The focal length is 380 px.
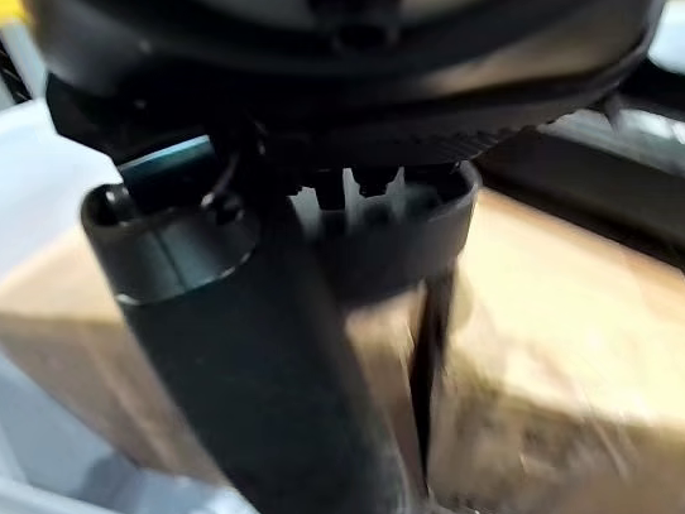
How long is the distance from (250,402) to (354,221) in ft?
0.147

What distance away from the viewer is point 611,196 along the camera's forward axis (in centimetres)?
16.1

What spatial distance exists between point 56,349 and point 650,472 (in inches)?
9.37

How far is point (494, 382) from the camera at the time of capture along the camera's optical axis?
106mm

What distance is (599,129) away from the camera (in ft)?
0.581

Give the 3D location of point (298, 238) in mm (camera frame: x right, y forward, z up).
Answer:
(-8, 67, 4)

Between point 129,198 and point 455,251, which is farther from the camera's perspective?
point 455,251

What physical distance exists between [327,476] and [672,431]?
0.099 meters

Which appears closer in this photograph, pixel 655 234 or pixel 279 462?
pixel 279 462

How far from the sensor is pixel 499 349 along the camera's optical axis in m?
0.119

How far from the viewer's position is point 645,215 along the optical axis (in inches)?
6.14

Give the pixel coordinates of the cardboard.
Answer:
(564, 308)

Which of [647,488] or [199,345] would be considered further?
[647,488]

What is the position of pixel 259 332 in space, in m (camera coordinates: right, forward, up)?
(-0.014, 0.062, -0.012)

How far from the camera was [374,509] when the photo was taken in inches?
3.50

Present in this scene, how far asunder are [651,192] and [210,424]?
184mm

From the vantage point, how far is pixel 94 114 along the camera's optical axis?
2.28 inches

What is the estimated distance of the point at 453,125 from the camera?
57mm
